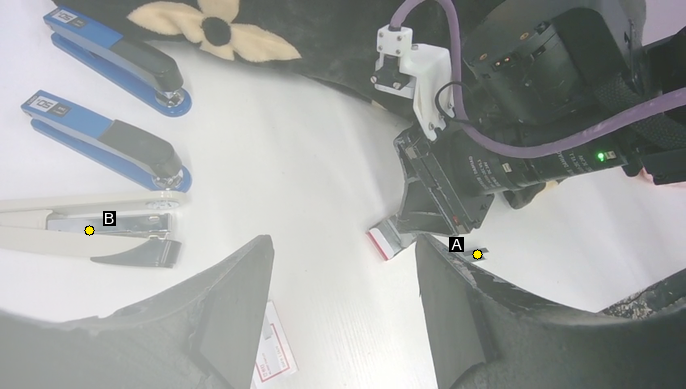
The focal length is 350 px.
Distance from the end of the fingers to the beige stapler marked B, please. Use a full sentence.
The distance separating the beige stapler marked B from the fingertips is 26.5 centimetres.

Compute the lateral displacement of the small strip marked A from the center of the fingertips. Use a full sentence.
The side-to-side move that centers the gripper on the small strip marked A is 15.6 centimetres to the right.

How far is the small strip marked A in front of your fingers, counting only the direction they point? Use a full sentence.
Depth-wise, along the approach, the small strip marked A lies in front of the fingers by 12.8 centimetres.

